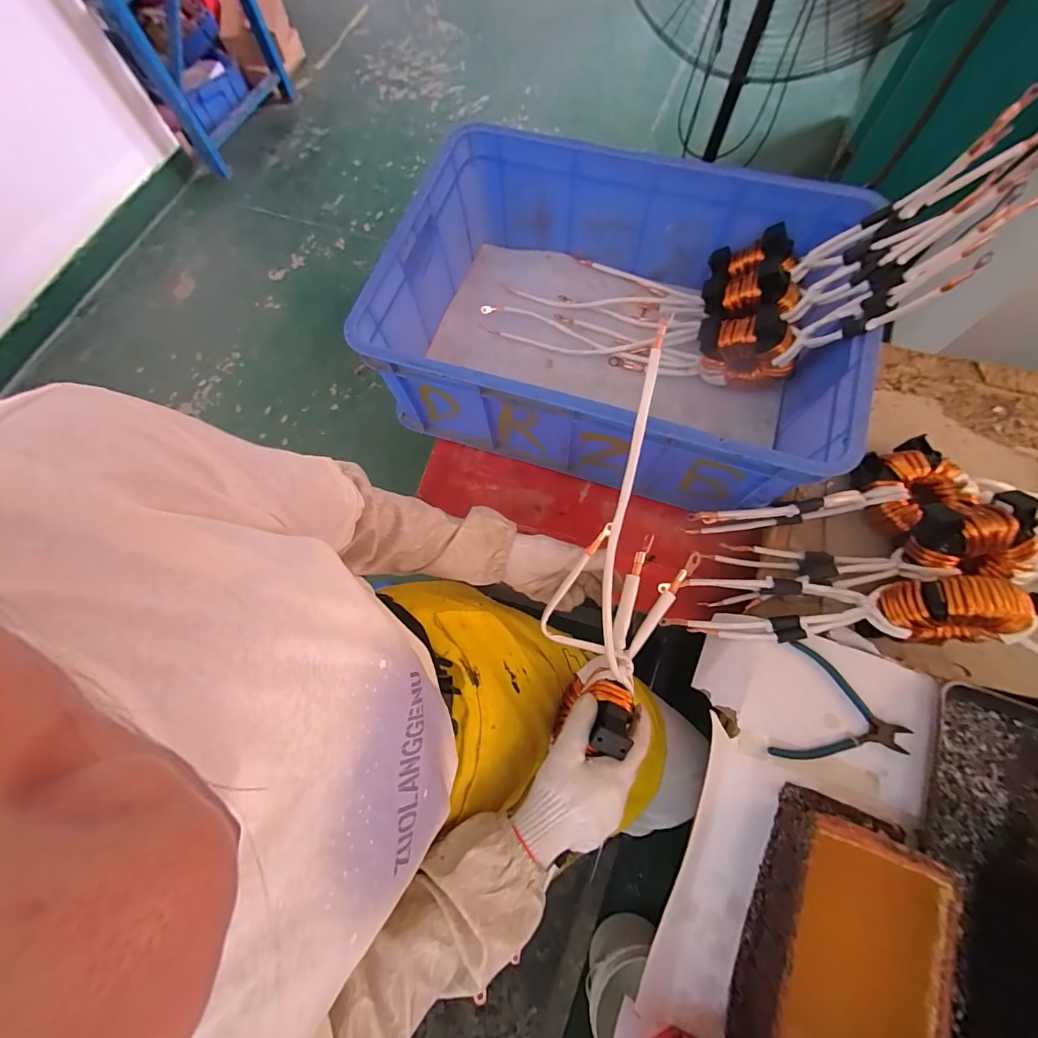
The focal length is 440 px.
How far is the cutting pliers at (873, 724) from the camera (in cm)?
48.7
